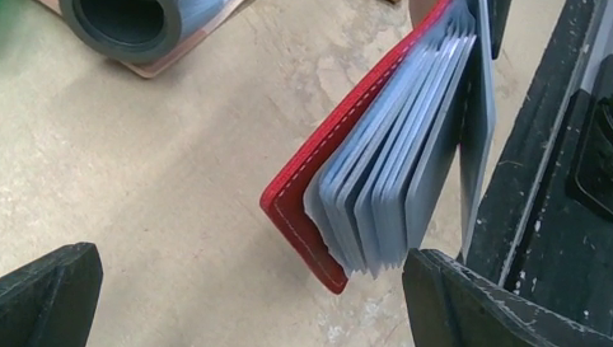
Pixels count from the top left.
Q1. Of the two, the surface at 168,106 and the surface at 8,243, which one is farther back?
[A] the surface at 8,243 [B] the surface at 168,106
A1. B

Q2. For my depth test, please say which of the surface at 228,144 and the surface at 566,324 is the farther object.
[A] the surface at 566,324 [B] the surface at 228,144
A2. B

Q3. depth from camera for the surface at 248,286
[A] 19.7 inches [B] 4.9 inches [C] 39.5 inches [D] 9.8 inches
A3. D

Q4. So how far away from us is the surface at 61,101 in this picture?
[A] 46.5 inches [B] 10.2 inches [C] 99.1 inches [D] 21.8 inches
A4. B

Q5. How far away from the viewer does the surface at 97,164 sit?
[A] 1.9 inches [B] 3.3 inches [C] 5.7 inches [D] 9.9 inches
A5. D

